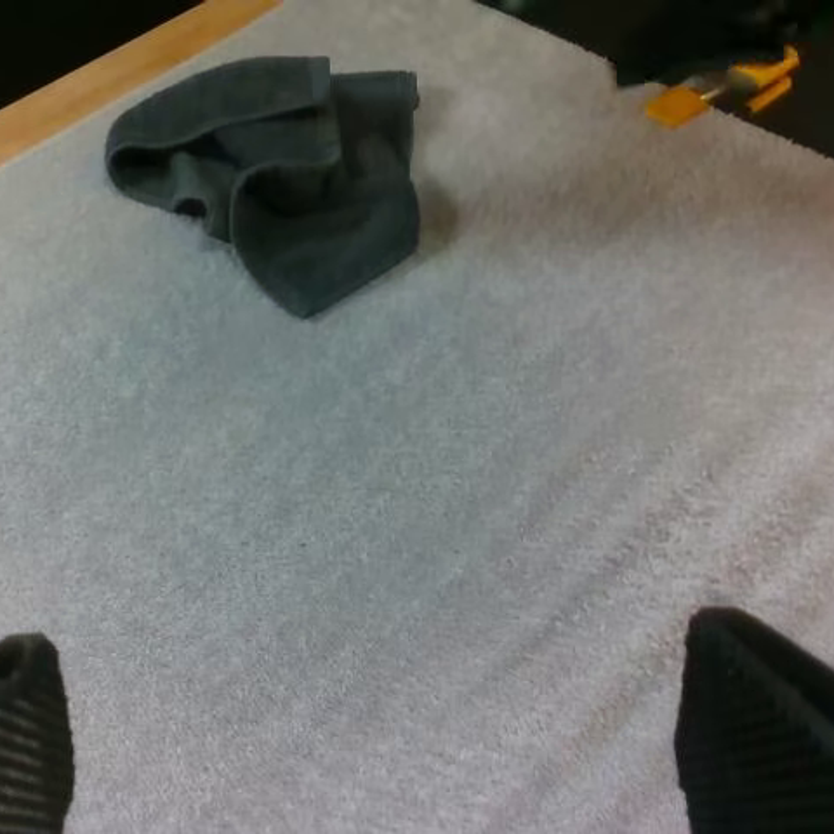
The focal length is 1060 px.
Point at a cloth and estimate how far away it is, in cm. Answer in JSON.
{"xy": [289, 155], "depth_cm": 62.1}
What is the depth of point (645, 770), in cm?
41.1
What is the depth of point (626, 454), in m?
0.506
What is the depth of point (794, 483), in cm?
49.2
